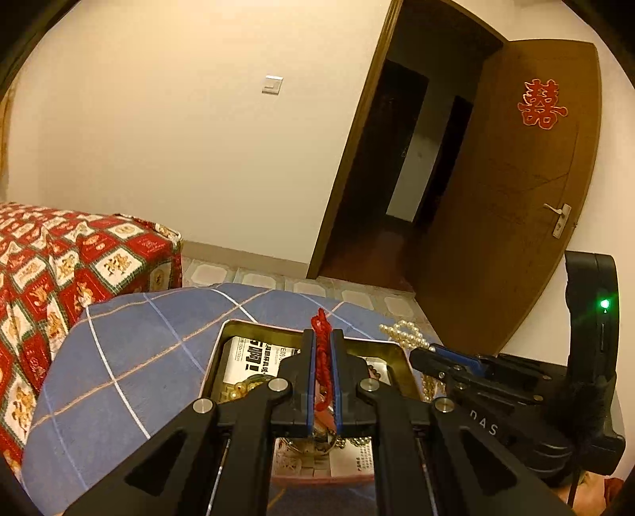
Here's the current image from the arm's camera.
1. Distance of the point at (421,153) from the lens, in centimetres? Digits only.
259.3
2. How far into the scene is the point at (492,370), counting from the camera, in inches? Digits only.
5.6
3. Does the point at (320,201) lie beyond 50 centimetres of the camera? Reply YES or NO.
YES
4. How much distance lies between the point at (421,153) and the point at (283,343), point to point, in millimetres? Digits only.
3110
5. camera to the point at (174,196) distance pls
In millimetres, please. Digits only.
1138
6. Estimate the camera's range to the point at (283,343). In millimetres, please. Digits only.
254
